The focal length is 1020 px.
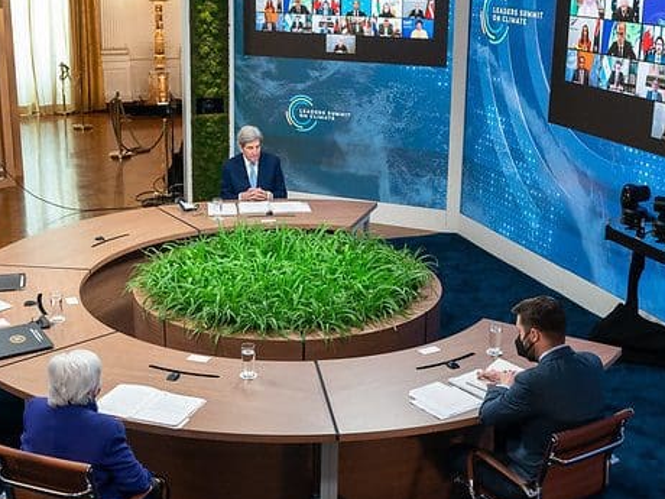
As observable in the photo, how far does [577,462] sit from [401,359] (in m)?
1.09

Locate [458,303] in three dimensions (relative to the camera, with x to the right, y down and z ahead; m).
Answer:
(0.98, 0.41, 7.94)

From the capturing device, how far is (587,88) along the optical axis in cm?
762

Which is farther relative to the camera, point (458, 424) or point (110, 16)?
point (110, 16)

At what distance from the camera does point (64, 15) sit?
15184 mm

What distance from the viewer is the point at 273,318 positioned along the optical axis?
17.6ft

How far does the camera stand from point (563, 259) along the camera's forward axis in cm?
821

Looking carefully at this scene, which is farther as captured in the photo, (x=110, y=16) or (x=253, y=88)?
(x=110, y=16)

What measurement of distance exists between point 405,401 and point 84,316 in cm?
190

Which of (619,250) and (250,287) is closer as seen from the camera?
(250,287)

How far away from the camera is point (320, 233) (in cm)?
667

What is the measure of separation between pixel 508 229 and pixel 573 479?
4.92m

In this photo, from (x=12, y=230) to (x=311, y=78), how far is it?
125 inches

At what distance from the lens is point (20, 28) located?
48.8 feet

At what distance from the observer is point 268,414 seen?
14.0ft

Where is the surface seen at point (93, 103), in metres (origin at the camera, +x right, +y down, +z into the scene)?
(-3.69, -2.25, 15.71)

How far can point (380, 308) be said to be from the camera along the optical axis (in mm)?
5636

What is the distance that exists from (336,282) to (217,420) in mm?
1663

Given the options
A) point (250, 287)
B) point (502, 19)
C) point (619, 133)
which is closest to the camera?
point (250, 287)

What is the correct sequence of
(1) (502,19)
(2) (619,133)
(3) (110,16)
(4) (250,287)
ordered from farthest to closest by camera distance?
(3) (110,16)
(1) (502,19)
(2) (619,133)
(4) (250,287)

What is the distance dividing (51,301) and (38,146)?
8.37 m

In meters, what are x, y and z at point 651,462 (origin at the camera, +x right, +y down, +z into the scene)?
(1.72, 1.14, 5.57)

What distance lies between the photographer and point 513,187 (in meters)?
8.77
